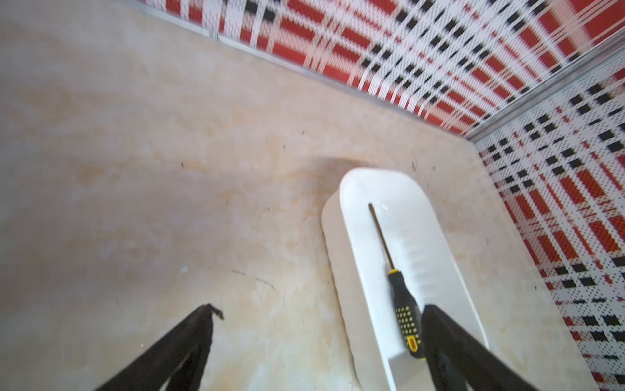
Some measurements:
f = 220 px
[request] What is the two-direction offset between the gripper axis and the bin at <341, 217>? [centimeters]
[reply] right: 3.2 centimeters, then down: 3.8 centimeters
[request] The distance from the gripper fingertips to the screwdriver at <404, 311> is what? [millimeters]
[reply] 223 millimeters
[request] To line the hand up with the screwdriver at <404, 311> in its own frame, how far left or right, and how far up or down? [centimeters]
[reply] right: 11.2 centimeters, then down: 15.4 centimeters
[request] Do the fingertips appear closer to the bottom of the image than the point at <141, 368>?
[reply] no
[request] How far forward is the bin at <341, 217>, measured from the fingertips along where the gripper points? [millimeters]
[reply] 136 millimeters
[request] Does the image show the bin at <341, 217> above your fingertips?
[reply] yes
